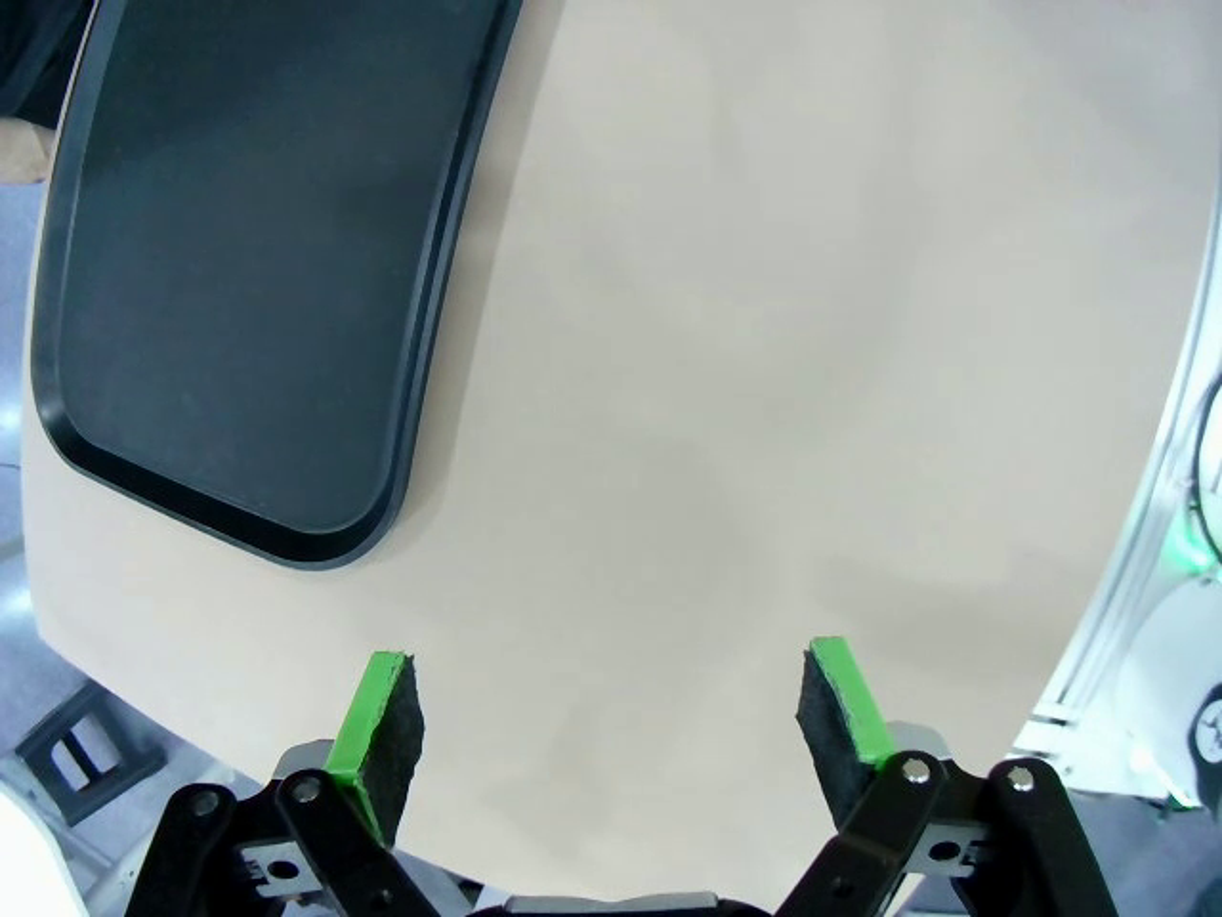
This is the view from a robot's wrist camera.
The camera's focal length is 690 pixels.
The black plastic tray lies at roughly 11 inches from the camera.
